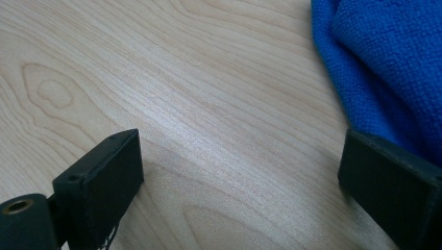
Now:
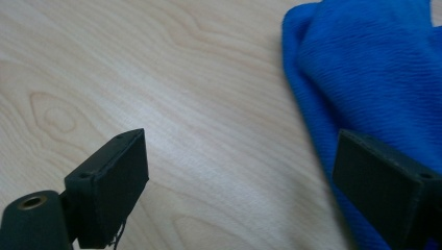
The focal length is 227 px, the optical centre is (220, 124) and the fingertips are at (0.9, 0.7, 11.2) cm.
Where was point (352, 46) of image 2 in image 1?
[410, 2]
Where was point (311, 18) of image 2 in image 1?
out of view
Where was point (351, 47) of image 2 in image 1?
[408, 4]
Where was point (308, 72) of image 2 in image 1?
[346, 39]
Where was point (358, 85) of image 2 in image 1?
[419, 50]
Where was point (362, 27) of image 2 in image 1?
out of view
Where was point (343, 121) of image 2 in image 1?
[393, 97]
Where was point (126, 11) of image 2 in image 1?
out of view
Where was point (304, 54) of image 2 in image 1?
[342, 18]
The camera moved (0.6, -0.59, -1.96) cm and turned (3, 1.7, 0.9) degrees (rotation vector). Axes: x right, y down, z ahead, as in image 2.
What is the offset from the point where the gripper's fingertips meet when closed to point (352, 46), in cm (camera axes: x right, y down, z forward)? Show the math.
Same point in image 1: (410, 2)
Lens distortion: small
Corrected for the turn = (410, 2) rotated by (-3, -1.7, -0.9) degrees = (392, 17)
Parallax in x = 392 - 352 = 40 px
Pixels from centre = 392 - 220 = 172 px
Depth = (focal length * move right - pixels from centre * move ahead) / parallax = (227 * 0.6 - 172 * (-1.96)) / 40 = (136.2 - (-337.12)) / 40 = 473.32 / 40 = 11.8 cm
Right of the camera = (x - centre x) * depth / focal length = (352 - 220) * 11.8 / 227 = 6.9 cm
Down from the camera = (y - centre y) * depth / focal length = (46 - 124) * 11.8 / 227 = -4.1 cm
From the fingertips = (right, down, depth) - fingertips = (6.9, -4.1, 11.8) - (0.9, 0.7, 11.2) = (6.0, -4.8, 0.6) cm
Between the fingers? no
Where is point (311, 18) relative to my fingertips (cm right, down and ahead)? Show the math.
Same point in image 1: out of view, so can't triangulate
Estimated depth: about 15.5 cm
Right of the camera = (x - centre x) * depth / focal length = (311 - 220) * 15.5 / 227 = 6.2 cm
Down from the camera = (y - centre y) * depth / focal length = (18 - 124) * 15.5 / 227 = -7.2 cm
From the fingertips = (right, down, depth) - fingertips = (6.2, -7.2, 15.5) - (0.9, 0.7, 11.2) = (5.3, -7.9, 4.3) cm
Between the fingers? no
